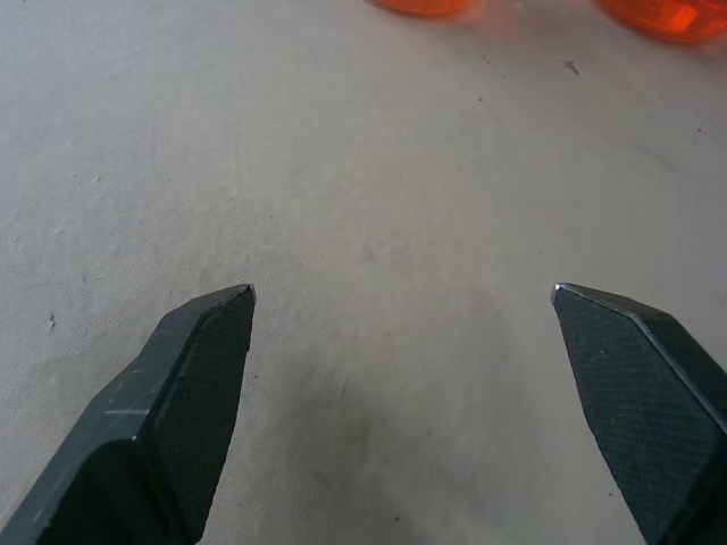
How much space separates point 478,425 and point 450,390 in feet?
0.036

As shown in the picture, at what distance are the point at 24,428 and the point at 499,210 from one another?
0.139 metres

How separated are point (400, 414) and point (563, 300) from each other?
0.156 feet

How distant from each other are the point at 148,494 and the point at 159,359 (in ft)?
0.060

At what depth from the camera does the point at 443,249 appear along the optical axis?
0.457ft

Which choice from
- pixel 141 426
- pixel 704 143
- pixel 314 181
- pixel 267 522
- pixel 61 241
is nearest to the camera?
pixel 141 426

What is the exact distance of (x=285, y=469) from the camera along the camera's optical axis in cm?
10.1

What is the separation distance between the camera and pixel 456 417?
114mm

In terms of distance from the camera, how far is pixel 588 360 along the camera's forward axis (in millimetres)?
87

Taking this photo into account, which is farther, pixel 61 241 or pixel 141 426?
pixel 61 241

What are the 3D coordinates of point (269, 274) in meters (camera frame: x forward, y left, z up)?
(0.124, 0.026, 0.000)

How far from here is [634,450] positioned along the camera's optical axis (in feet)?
0.233

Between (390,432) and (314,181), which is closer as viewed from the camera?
(390,432)

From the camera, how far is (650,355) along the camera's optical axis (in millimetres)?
69

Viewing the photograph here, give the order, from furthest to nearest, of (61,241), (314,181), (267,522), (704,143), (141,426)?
(704,143) → (314,181) → (61,241) → (267,522) → (141,426)

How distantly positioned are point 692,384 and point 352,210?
0.324 feet

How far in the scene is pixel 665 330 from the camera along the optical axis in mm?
71

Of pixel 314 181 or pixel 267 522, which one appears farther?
pixel 314 181

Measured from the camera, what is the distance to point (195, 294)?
116 millimetres

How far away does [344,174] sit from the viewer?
0.146 meters

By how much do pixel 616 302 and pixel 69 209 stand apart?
133 millimetres

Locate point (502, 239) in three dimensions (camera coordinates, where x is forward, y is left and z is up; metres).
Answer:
(0.145, -0.044, 0.011)

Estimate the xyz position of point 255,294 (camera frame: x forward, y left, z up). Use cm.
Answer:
(11.0, 2.7, -0.5)
